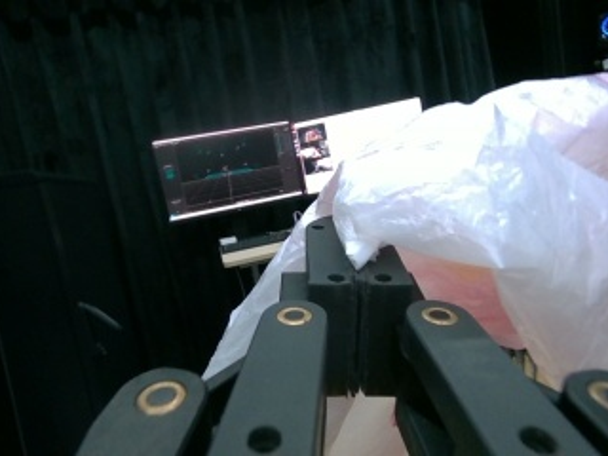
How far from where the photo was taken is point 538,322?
92 mm

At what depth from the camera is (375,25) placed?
7.021ft

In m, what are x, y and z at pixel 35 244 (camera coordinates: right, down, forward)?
(-0.821, 0.049, 1.246)

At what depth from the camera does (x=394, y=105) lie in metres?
1.848

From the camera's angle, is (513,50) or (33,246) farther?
(513,50)

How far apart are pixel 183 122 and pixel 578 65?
157.7cm

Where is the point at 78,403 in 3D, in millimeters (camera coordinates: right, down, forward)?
(-709, 554, 1283)

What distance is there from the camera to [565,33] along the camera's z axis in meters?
1.281

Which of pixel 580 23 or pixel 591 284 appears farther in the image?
pixel 580 23

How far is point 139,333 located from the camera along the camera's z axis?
194.5 cm

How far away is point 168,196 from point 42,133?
68.2 centimetres

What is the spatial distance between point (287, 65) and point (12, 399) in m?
1.746

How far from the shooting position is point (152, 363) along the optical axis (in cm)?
198.7

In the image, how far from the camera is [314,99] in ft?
6.858

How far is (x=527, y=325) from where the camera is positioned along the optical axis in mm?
94

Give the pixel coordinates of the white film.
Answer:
[544, 208]

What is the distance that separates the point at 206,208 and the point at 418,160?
173.3cm

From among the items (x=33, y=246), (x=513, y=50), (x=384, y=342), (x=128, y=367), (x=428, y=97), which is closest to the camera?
(x=384, y=342)
